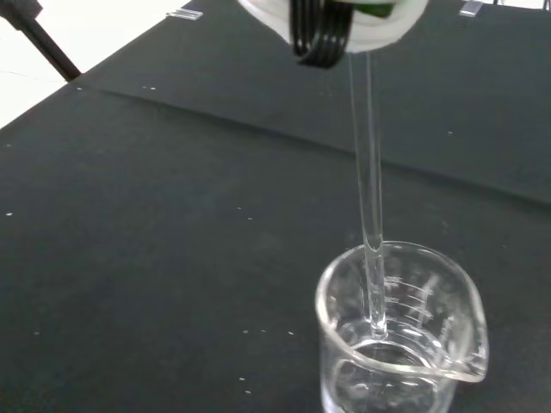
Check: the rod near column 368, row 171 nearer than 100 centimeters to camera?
yes
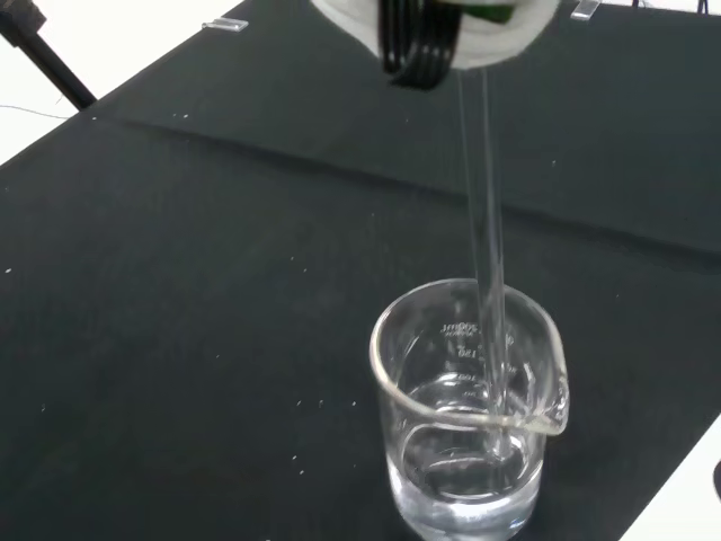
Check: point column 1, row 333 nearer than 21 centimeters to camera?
no
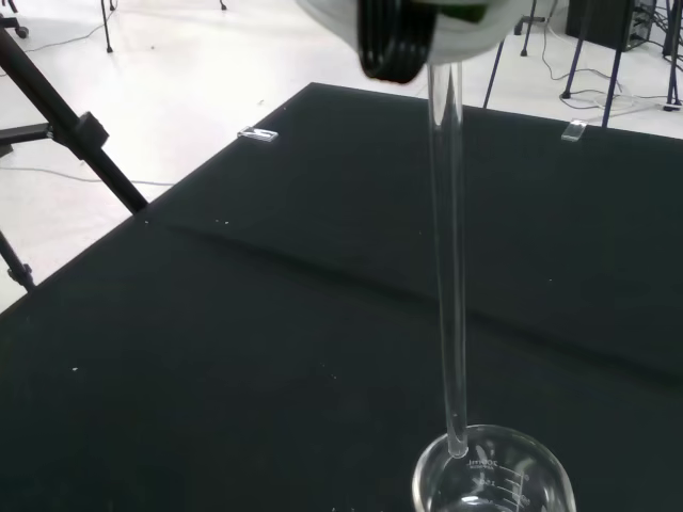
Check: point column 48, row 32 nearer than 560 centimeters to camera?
yes
